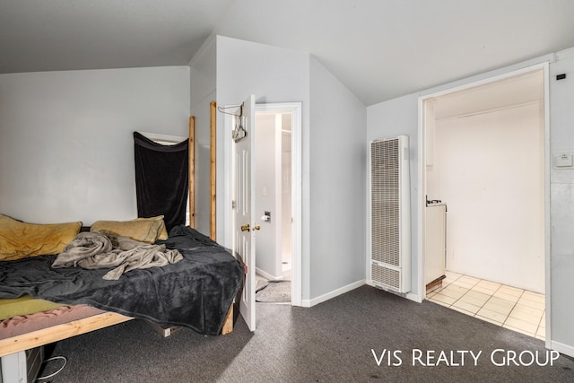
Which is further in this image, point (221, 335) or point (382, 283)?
point (382, 283)

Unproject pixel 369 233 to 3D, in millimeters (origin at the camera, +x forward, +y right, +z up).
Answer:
(3396, 1047, -532)

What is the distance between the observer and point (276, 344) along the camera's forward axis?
7.06ft

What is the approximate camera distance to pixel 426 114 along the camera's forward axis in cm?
299

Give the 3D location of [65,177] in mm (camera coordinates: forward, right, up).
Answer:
(3021, -2492, 161)

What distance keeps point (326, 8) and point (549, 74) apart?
1852 mm

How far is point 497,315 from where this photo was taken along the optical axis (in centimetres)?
271

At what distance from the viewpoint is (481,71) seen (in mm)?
2480

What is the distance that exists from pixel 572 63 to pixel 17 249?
4848 millimetres

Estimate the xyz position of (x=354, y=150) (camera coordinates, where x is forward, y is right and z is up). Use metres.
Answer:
(3.34, 0.84, 0.51)

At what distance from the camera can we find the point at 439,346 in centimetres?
214

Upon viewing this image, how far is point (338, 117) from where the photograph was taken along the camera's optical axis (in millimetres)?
3131

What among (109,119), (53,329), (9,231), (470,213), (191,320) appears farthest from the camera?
(470,213)

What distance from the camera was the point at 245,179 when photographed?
238 cm

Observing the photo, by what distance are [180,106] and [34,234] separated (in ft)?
6.97

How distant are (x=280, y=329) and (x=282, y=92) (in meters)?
2.29

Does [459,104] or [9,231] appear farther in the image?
[459,104]

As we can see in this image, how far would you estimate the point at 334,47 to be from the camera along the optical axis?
266cm

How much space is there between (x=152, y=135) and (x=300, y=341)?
2921 millimetres

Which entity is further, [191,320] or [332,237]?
[332,237]

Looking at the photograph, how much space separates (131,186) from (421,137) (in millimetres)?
3461

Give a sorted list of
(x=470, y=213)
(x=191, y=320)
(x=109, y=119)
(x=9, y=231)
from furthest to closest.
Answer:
(x=470, y=213) > (x=109, y=119) > (x=9, y=231) > (x=191, y=320)

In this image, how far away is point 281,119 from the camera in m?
3.65
